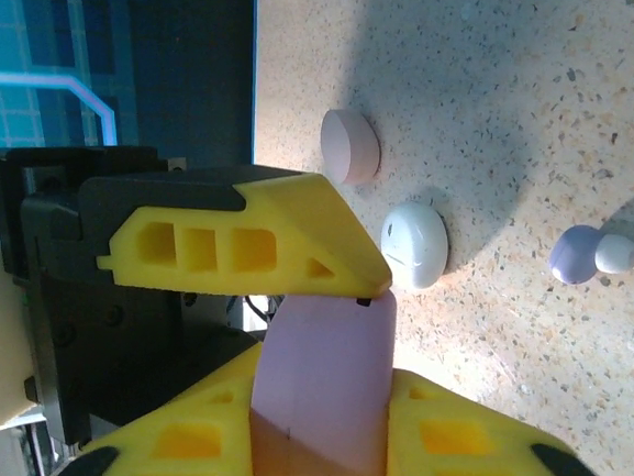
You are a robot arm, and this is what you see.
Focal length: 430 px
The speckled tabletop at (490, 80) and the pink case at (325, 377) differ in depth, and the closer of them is the pink case.
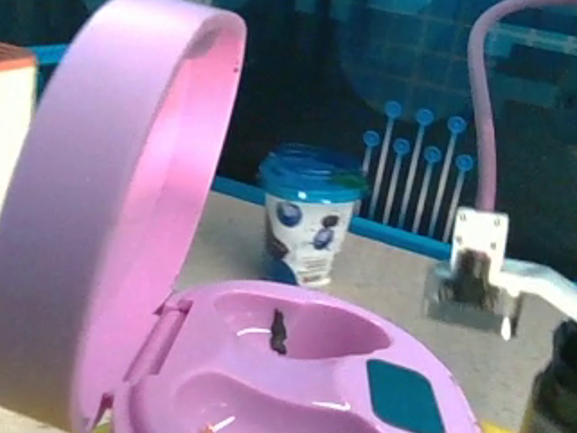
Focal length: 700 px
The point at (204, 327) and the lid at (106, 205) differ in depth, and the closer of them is the lid at (106, 205).
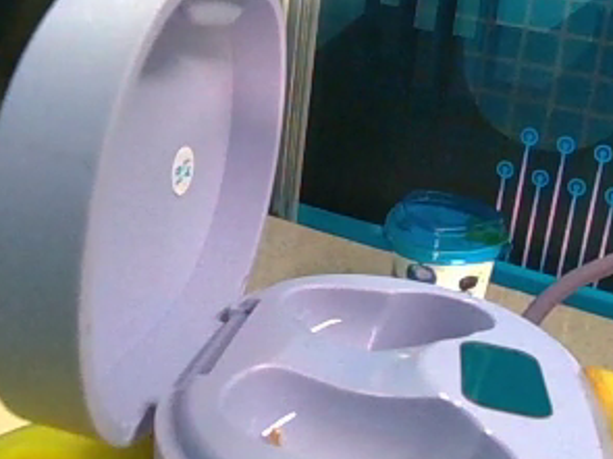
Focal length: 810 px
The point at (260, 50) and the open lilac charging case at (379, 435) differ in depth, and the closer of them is the open lilac charging case at (379, 435).
